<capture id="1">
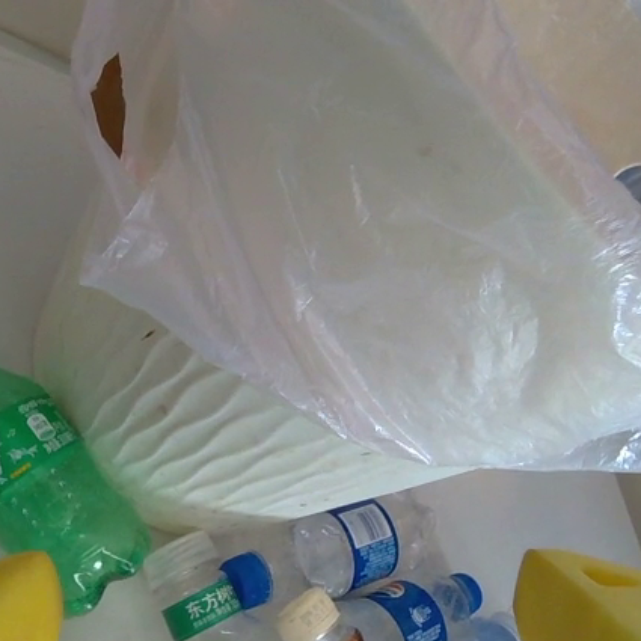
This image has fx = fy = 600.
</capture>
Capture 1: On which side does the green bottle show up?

left

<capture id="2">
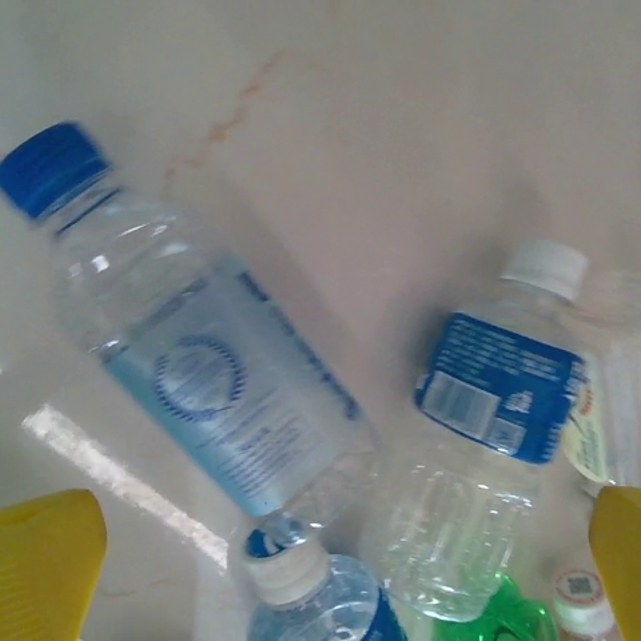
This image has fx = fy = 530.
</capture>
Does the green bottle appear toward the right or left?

right

